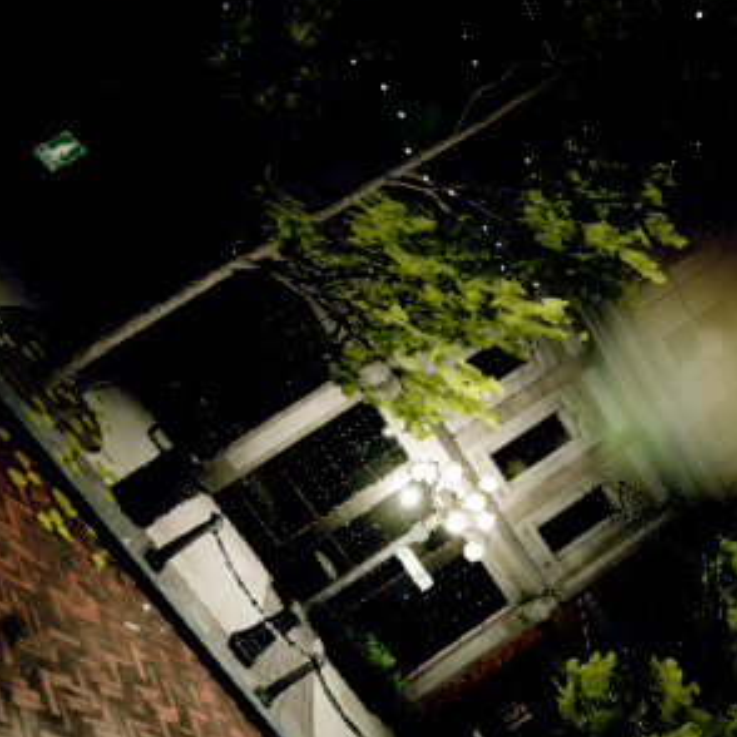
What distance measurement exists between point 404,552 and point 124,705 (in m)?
3.79

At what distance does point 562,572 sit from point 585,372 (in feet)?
12.0

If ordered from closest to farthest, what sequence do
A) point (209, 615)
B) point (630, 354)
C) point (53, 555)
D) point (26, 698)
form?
point (26, 698) < point (53, 555) < point (209, 615) < point (630, 354)

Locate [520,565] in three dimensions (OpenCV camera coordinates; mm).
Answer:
(2626, 3389, 13414)

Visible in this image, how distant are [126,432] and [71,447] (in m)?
2.25

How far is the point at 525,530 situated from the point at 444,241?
7617mm

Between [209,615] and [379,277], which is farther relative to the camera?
[209,615]

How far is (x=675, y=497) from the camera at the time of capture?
45.1 feet

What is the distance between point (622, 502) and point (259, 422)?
21.2 feet

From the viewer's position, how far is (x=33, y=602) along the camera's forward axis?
6916mm

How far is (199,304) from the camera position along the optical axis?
45.0 ft

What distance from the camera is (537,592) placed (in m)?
13.5

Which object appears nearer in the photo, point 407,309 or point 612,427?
point 407,309

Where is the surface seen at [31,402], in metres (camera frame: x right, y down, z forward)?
(-3.40, 0.41, 9.37)

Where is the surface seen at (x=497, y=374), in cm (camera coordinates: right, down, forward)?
(226, 10, 1371)

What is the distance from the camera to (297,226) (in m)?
8.27

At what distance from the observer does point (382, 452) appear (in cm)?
1364

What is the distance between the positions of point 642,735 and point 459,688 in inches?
175

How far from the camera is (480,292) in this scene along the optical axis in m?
8.37

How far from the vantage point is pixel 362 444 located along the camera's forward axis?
13623 millimetres

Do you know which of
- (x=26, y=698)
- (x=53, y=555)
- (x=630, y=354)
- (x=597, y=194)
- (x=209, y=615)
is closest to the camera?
(x=26, y=698)

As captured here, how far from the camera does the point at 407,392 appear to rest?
29.3ft

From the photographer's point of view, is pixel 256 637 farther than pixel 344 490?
No
